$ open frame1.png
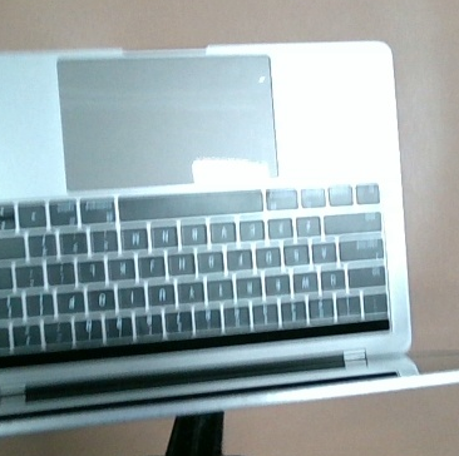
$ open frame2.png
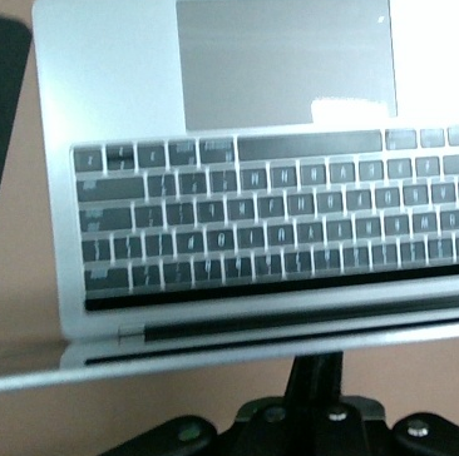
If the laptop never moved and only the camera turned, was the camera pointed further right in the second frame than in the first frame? No.
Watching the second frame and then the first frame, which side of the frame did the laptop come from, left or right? Right.
